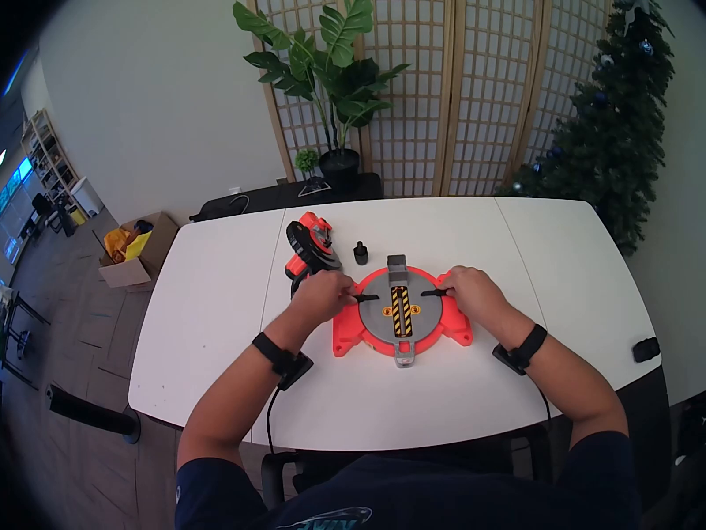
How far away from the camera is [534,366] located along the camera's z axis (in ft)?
0.997

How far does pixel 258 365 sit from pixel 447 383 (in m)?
0.320

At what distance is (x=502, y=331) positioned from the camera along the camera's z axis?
335 millimetres

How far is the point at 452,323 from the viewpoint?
1.487 feet

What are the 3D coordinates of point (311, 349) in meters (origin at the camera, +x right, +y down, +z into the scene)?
(-0.083, 0.162, 0.501)

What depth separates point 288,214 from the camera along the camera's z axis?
2.408ft

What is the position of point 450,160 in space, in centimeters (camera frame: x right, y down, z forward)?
(47.5, -52.6, 121.4)

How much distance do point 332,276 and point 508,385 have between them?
0.381 m

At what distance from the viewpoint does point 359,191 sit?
1.242 m

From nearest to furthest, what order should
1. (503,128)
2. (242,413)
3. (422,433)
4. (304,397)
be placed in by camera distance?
1. (242,413)
2. (422,433)
3. (304,397)
4. (503,128)

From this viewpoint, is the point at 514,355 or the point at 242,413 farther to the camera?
the point at 514,355

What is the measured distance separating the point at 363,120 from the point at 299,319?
95.8cm

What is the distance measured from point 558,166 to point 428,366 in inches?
36.16

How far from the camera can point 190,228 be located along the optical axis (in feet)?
2.454

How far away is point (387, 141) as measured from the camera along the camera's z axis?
118.7 centimetres

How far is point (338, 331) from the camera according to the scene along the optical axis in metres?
0.474

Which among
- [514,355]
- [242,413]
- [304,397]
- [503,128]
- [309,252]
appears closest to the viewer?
[242,413]

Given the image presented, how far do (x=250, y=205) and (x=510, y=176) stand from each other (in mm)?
1369

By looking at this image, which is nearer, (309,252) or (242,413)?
(242,413)

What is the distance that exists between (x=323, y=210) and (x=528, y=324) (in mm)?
553

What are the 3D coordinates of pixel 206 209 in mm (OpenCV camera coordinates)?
(-800, -298, 1289)

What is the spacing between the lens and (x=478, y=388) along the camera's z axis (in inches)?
16.33

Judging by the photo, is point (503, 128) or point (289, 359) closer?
point (289, 359)
